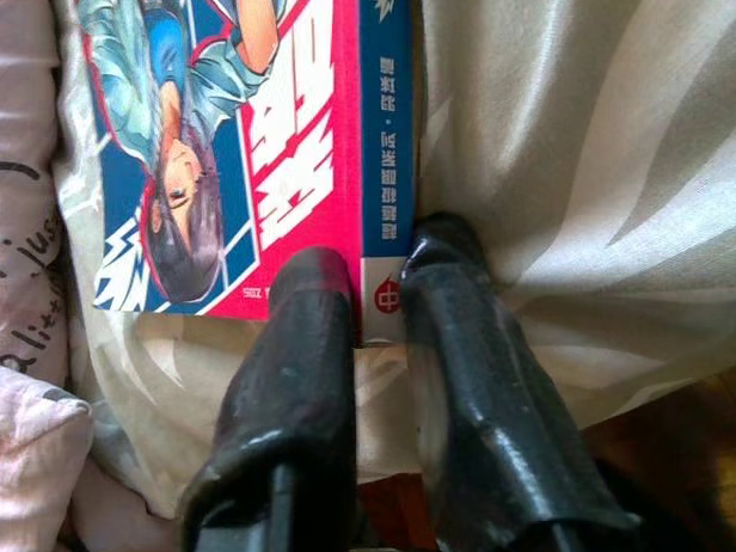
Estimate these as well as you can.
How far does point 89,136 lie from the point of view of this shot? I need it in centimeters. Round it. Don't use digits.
twenty-three centimetres
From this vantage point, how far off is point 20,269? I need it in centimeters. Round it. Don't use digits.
twenty-six centimetres
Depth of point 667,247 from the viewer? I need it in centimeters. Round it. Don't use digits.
eight centimetres
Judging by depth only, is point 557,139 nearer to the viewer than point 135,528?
yes
